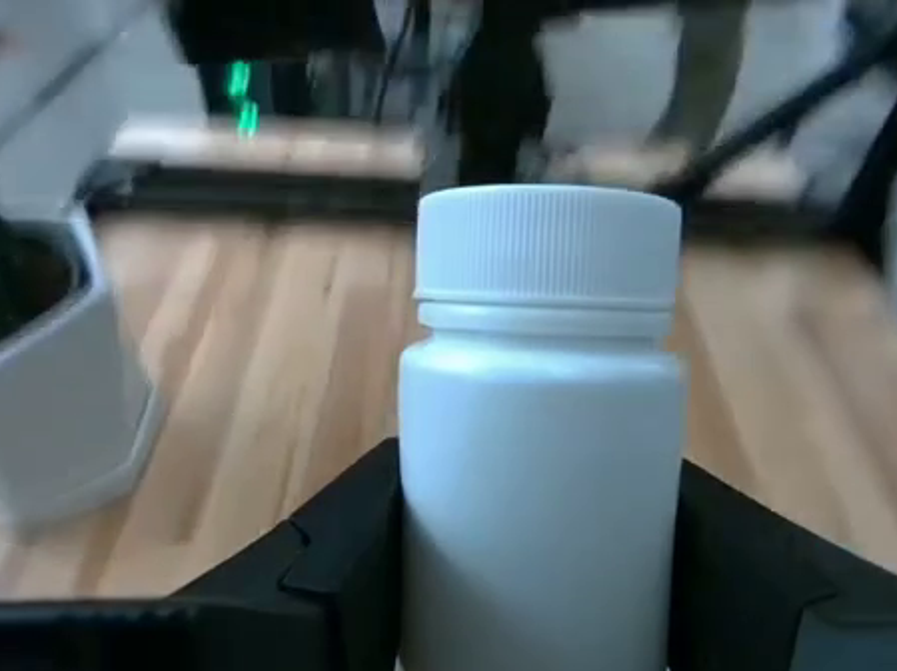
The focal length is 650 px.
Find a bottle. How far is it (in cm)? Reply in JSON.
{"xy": [540, 406], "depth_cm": 7.6}
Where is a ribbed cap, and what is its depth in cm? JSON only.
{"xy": [540, 246], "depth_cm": 7.7}
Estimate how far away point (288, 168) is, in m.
0.66
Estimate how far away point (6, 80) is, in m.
2.74
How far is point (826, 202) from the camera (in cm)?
66.8
